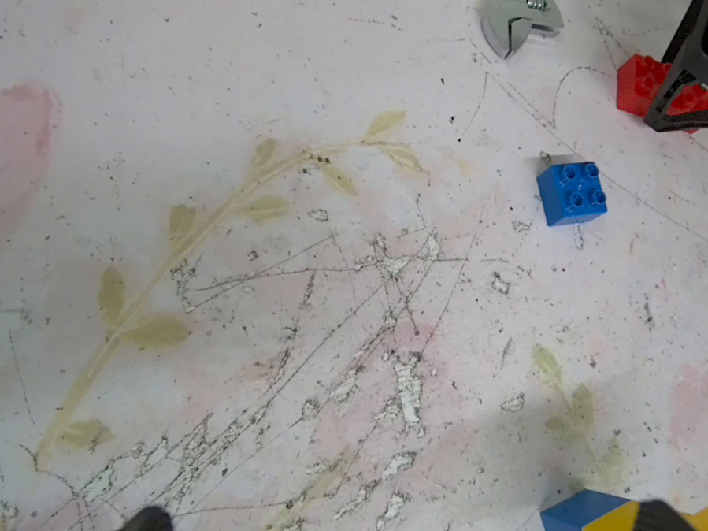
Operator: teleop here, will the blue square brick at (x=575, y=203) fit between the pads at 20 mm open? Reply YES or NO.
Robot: NO.
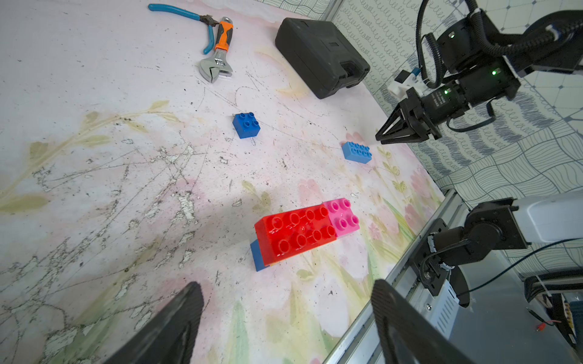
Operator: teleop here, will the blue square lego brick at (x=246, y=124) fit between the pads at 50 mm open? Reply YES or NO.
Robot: YES.
